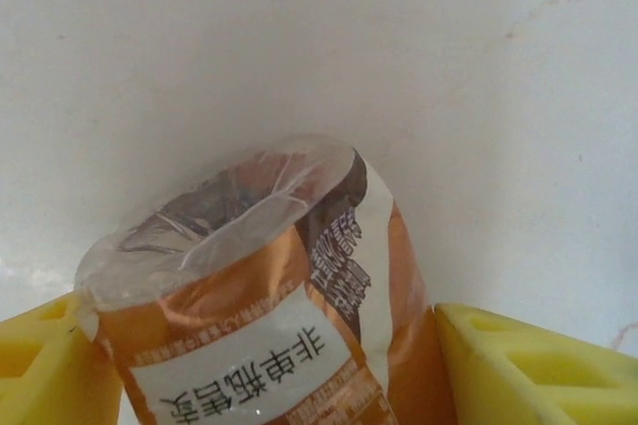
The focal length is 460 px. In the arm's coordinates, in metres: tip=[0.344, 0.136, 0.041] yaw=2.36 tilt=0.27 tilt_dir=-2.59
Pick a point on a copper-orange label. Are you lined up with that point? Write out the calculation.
Copper-orange label: at (254, 345)
Where the gripper would land: (282, 321)
Offset right in the image ≈ -0.006 m
Offset up in the image ≈ 0.009 m (measured in the arm's xy plane; from this camera angle, the point appears below the landing spot)
Image right, in the arm's axes = (cos(yaw), sin(yaw)) = (cos(2.36), sin(2.36)) = (-0.710, 0.704)
Image up, in the arm's axes = (-sin(yaw), cos(yaw)) = (-0.704, -0.710)
Move = offset right × image right + offset up × image up = -0.006 × (-0.710, 0.704) + 0.009 × (-0.704, -0.710) = (-0.002, -0.011) m
Target = tip + move = (0.344, 0.136) + (-0.002, -0.011) = (0.342, 0.125) m
Distance to move = √((-0.002)² + (-0.011)²) = 0.011 m
Lined up (within 0.02 m)? 0.011 < 0.02, so yes
